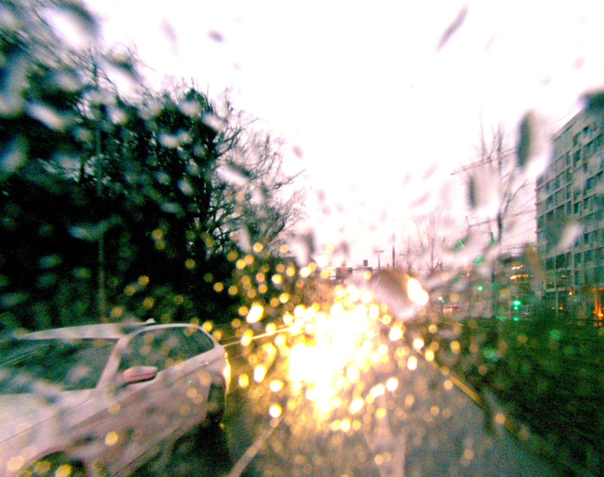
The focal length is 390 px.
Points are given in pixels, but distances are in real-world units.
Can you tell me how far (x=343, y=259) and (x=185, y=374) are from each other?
166 feet

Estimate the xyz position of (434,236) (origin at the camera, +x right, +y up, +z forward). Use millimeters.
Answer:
(6546, 144, 18871)

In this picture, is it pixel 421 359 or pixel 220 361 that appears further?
pixel 421 359

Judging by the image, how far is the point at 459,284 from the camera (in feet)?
185

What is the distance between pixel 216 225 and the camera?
96.4 ft

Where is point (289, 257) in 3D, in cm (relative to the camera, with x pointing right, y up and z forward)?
(-94, -179, 3655)

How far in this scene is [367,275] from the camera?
177 ft

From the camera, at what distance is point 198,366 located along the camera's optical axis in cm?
516

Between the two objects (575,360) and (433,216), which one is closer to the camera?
(575,360)

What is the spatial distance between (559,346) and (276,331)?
18598mm

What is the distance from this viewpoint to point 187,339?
5.36 m

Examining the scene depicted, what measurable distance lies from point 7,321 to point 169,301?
6666 millimetres

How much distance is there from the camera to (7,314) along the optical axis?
1071 cm

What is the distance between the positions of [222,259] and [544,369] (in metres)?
20.8

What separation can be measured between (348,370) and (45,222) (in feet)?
30.8

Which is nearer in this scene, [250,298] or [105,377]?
[105,377]

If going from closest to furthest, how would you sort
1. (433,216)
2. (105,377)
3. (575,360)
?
1. (105,377)
2. (575,360)
3. (433,216)

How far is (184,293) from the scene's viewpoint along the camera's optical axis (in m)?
20.6

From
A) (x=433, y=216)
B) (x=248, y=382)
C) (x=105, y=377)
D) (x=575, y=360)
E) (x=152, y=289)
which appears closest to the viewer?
(x=105, y=377)

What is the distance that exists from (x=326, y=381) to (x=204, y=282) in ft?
57.9

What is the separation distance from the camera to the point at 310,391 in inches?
301

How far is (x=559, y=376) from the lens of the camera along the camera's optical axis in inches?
290

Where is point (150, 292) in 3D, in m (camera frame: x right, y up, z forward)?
(-5.61, -2.15, 15.80)
